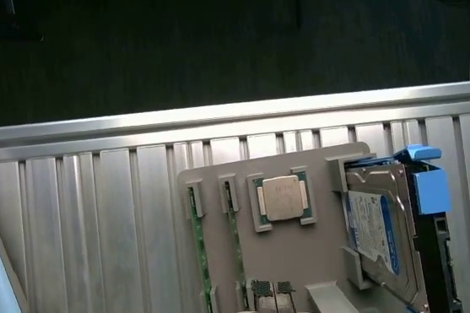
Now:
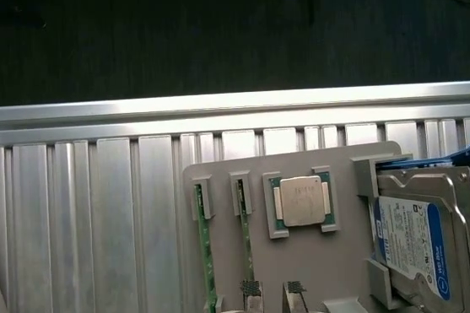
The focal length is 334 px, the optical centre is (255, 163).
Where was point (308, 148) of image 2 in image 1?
[287, 150]
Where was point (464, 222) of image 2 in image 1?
[403, 209]
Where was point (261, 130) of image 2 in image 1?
[245, 136]
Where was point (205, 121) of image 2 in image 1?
[195, 131]
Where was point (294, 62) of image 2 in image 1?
[284, 65]
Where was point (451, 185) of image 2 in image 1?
[394, 179]
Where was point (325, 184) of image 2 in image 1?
[302, 182]
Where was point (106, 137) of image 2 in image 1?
[108, 148]
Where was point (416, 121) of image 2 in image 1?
[383, 122]
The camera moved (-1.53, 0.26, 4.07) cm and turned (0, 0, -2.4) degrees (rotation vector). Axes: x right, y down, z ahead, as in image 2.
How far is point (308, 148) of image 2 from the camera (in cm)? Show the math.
In image 1: (287, 150)
Lens distortion: small
With the camera's turn undone = (287, 150) rotated by (0, 0, 2.4) degrees = (288, 151)
Parallax in x = 288 - 308 = -20 px
Pixels from centre = 288 - 255 = 33 px
Depth = (focal length × move right - pixels from centre × move ahead) / parallax = (334 × (-1.53) - 33 × 4.07) / (-20) = (-511.02 - 134.31) / (-20) = -645.33 / (-20) = 32.3 cm
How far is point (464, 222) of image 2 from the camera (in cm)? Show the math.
In image 1: (403, 209)
Lens distortion: small
With the camera's turn undone = (403, 209) rotated by (0, 0, 2.4) degrees = (401, 215)
Parallax in x = 401 - 464 = -63 px
Pixels from centre = 401 - 255 = 146 px
Depth = (focal length × move right - pixels from centre × move ahead) / parallax = (334 × (-1.53) - 146 × 4.07) / (-63) = (-511.02 - 594.22) / (-63) = -1105.24 / (-63) = 17.5 cm
